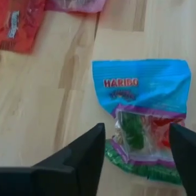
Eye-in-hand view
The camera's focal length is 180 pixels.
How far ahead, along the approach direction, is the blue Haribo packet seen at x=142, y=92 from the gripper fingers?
About 1.2 cm.
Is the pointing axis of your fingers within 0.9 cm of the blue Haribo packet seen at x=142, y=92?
No.
